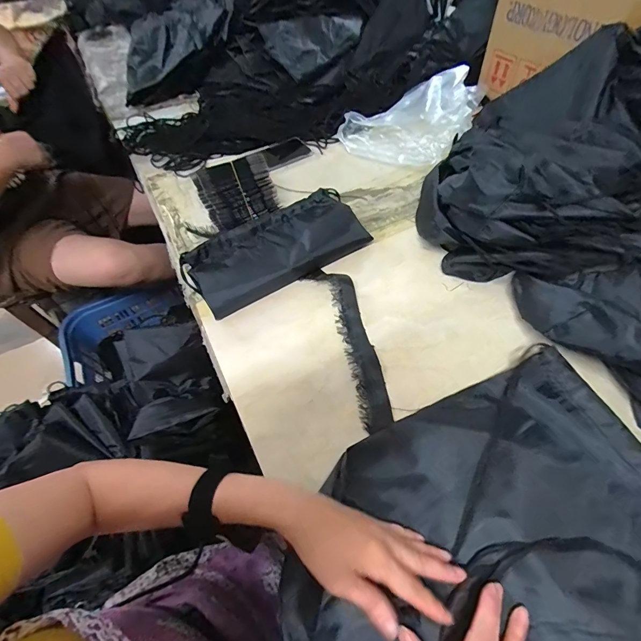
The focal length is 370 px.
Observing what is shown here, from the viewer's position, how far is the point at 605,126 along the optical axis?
651mm

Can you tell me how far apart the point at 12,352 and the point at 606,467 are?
1.808 m

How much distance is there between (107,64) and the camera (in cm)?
124.0

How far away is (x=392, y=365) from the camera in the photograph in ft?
1.577

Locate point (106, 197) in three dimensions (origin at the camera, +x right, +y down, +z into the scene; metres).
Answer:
(-0.654, -0.376, 1.118)

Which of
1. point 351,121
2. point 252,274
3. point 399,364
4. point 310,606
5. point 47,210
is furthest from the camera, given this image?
point 47,210

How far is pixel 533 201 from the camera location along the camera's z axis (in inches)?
17.54

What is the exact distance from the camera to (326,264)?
588 mm

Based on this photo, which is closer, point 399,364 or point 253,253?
point 399,364

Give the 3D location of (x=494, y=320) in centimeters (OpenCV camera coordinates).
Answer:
(24.4, 0.0, 51.4)

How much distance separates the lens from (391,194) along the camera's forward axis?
27.29 inches

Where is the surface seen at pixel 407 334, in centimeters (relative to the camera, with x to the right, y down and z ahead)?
(12.1, 2.0, 51.2)

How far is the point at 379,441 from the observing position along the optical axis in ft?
1.368

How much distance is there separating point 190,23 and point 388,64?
596mm

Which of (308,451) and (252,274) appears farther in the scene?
(252,274)

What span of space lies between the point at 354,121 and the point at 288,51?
1.286 ft

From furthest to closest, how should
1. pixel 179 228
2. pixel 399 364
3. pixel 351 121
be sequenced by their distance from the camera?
pixel 351 121, pixel 179 228, pixel 399 364

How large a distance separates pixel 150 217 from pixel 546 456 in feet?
4.032

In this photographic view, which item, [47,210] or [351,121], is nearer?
[351,121]

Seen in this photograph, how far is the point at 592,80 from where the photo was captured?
2.043 ft

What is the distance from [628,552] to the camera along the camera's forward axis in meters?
0.344

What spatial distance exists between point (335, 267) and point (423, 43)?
69.4cm

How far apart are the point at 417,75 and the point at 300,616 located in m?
1.026
